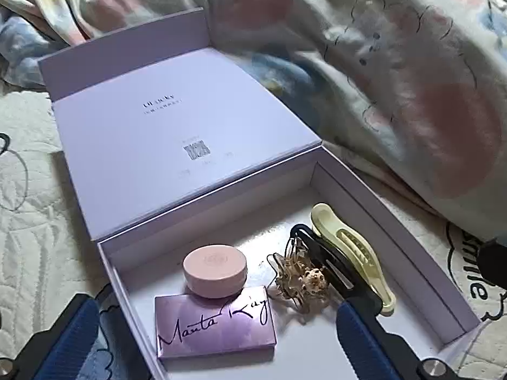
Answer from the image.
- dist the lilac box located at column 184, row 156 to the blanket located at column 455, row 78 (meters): 0.285
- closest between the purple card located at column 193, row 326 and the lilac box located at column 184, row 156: purple card
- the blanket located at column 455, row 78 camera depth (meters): 0.253
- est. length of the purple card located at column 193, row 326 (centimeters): 8.9
